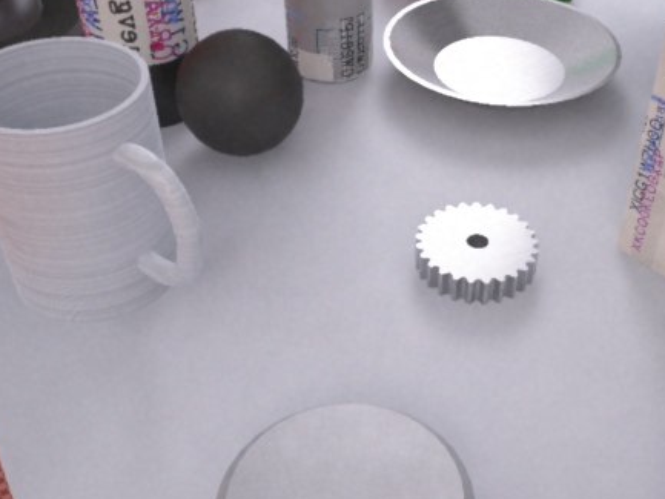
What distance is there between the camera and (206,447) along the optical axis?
35.1 centimetres

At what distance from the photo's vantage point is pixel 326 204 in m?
0.464

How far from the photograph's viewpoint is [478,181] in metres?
0.476

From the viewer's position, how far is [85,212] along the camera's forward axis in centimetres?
36.8

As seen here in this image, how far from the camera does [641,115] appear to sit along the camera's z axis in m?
0.522

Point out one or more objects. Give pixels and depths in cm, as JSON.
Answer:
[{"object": "mug", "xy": [77, 177], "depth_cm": 35.7}, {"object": "gear", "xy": [476, 254], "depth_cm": 41.1}]

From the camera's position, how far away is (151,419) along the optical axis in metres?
0.363

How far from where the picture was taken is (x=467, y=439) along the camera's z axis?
34.8 cm

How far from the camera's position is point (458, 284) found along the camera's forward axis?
401 millimetres
